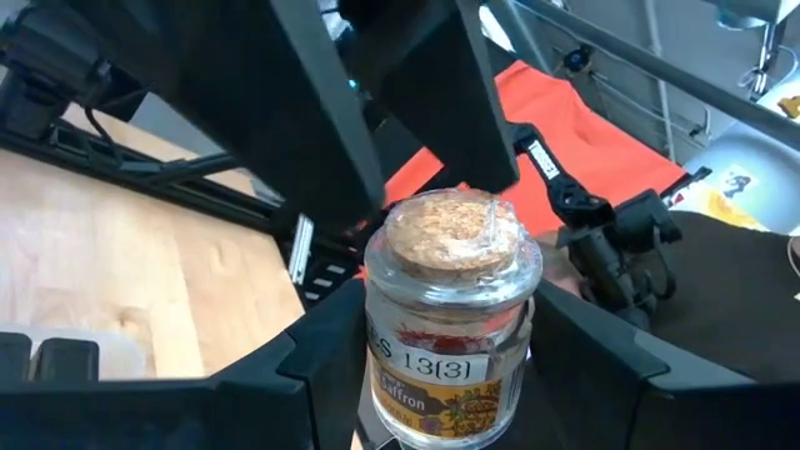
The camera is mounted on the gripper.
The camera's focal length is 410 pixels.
Aiming the end effector at the small round jar @ <451, 256> requires, in the camera image, a move up.
